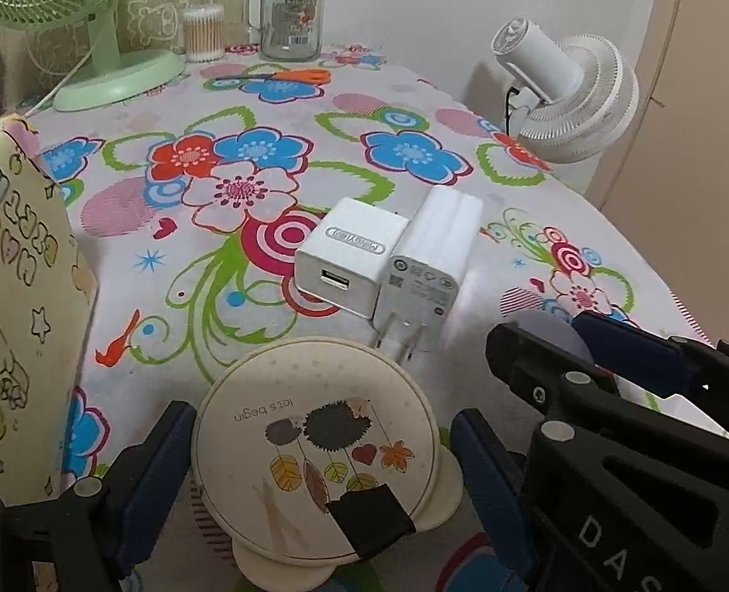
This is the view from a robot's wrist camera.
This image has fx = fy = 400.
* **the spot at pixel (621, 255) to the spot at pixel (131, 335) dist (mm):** 301
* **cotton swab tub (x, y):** (203, 32)
